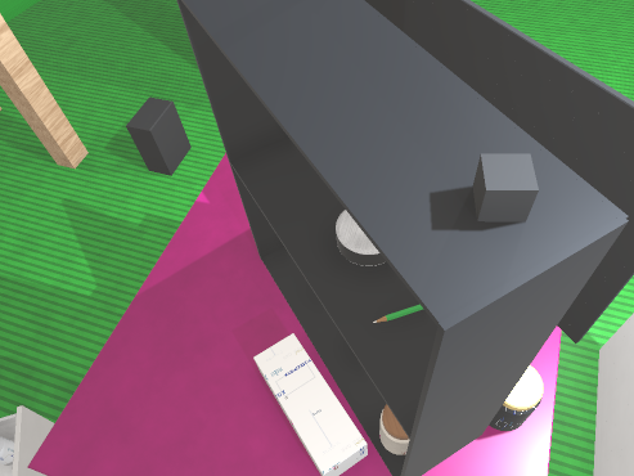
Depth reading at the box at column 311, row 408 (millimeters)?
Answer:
~746 mm.
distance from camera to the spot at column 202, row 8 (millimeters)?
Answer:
~532 mm.
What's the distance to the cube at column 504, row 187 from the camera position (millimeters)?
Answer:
~315 mm.
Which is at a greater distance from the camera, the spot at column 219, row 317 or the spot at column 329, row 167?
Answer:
The spot at column 219, row 317.
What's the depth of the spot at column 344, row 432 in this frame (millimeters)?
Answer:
~721 mm.
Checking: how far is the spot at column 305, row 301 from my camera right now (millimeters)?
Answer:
~926 mm.
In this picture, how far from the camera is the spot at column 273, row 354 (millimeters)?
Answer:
~802 mm.
